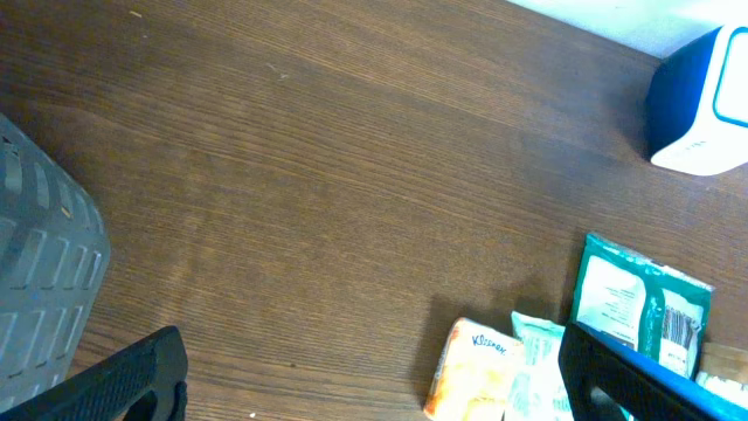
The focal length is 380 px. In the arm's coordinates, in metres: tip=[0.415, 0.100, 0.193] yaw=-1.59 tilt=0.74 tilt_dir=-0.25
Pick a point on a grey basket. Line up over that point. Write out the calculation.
Grey basket: pixel (55, 249)
Where the gripper would land: (315, 323)
Offset right in the image ≈ -0.136 m
Offset up in the image ≈ 0.035 m
Image right, in the arm's axes = (cos(yaw), sin(yaw)) = (cos(-1.59), sin(-1.59)) = (-0.019, -1.000)
Image up, in the arm's axes = (-sin(yaw), cos(yaw)) = (1.000, -0.019)
Move = offset right · image right + offset up · image up = -0.136 · (-0.019, -1.000) + 0.035 · (1.000, -0.019) = (0.038, 0.135) m
Goal = tip + move = (0.415, 0.100) + (0.038, 0.135) = (0.453, 0.235) m
Length of the move = √(0.038² + 0.135²) = 0.140 m
Lined up to begin with (within 0.02 m)? 0.140 ≥ 0.02, so no
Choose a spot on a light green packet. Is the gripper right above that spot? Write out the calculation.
Light green packet: pixel (639, 302)
Where the gripper would land: (315, 323)
Offset right in the image ≈ 0.291 m
Offset up in the image ≈ 0.020 m
Image right, in the arm's axes = (cos(yaw), sin(yaw)) = (cos(-1.59), sin(-1.59)) = (-0.019, -1.000)
Image up, in the arm's axes = (-sin(yaw), cos(yaw)) = (1.000, -0.019)
Move = offset right · image right + offset up · image up = 0.291 · (-0.019, -1.000) + 0.020 · (1.000, -0.019) = (0.014, -0.291) m
Goal = tip + move = (0.415, 0.100) + (0.014, -0.291) = (0.429, -0.191) m
Length of the move = √(0.014² + (-0.291)²) = 0.291 m
Lined up (within 0.02 m)? 0.291 ≥ 0.02, so no
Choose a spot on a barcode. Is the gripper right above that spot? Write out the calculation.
Barcode: pixel (681, 326)
Where the gripper would land: (315, 323)
Offset right in the image ≈ 0.330 m
Offset up in the image ≈ -0.002 m
Image right, in the arm's axes = (cos(yaw), sin(yaw)) = (cos(-1.59), sin(-1.59)) = (-0.019, -1.000)
Image up, in the arm's axes = (-sin(yaw), cos(yaw)) = (1.000, -0.019)
Move = offset right · image right + offset up · image up = 0.330 · (-0.019, -1.000) + (-0.002) · (1.000, -0.019) = (-0.008, -0.330) m
Goal = tip + move = (0.415, 0.100) + (-0.008, -0.330) = (0.407, -0.230) m
Length of the move = √((-0.008)² + (-0.330)²) = 0.330 m
Lined up (within 0.02 m)? 0.330 ≥ 0.02, so no
